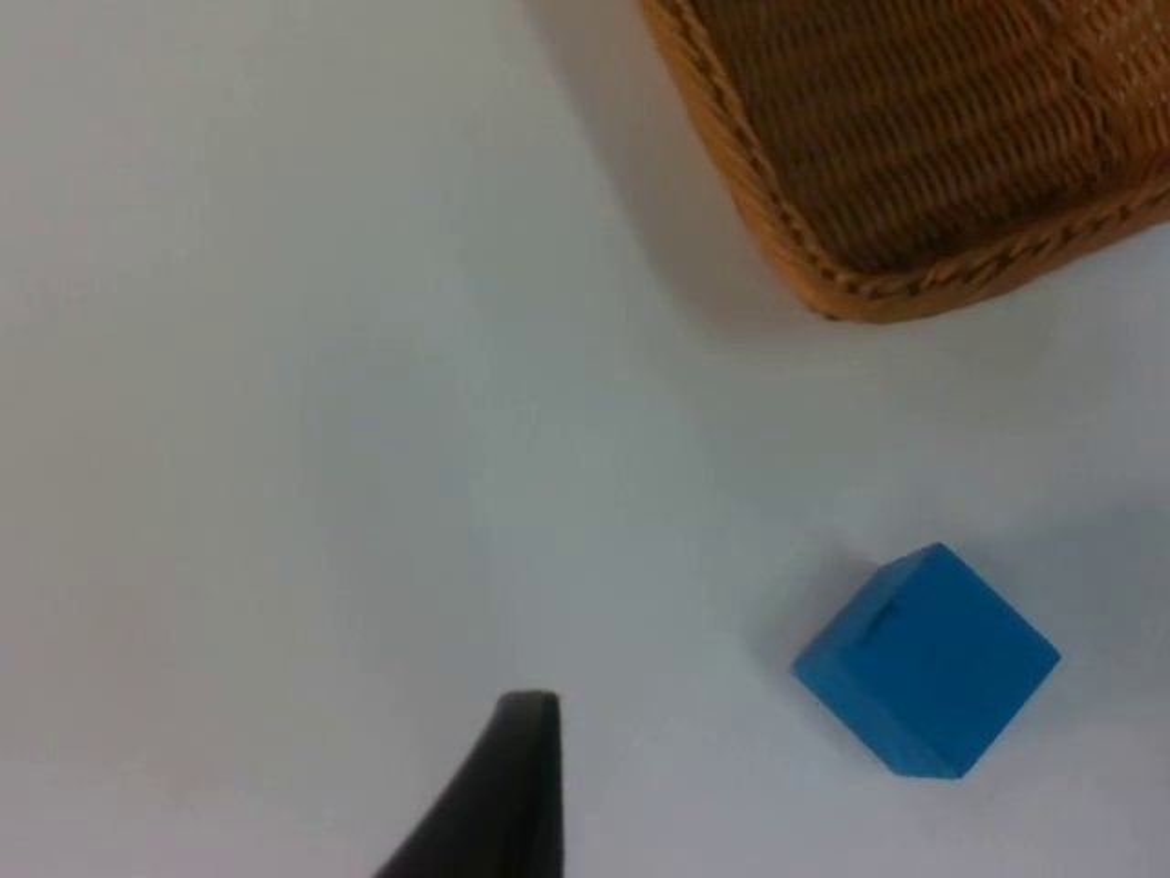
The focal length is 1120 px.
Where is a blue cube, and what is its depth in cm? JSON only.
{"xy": [927, 663], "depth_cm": 32.4}
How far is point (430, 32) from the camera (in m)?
0.42
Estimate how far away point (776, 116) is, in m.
0.41
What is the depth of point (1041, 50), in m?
0.43
